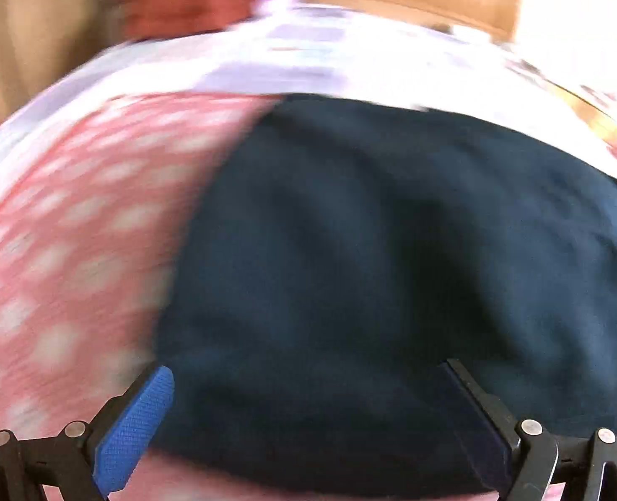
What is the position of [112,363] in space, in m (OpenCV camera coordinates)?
(-0.136, 0.077, 0.139)

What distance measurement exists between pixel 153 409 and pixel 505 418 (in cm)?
11.6

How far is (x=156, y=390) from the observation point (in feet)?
0.258

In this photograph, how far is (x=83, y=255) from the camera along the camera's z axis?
188mm

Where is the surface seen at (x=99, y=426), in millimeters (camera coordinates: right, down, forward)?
(-60, 49, 47)

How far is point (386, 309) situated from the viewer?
0.509 ft

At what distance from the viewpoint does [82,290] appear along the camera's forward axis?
16.8cm

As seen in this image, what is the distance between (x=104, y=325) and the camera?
0.505 ft

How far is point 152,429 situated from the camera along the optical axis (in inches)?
2.66

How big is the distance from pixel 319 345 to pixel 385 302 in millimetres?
48

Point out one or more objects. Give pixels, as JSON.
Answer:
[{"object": "dark navy garment", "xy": [390, 278]}, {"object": "pink-and-white checked sheet", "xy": [55, 236]}]

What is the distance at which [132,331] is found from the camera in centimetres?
15.5

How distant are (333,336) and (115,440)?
0.407 feet

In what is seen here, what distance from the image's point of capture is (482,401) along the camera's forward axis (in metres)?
0.063

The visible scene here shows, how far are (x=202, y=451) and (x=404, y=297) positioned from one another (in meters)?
0.153
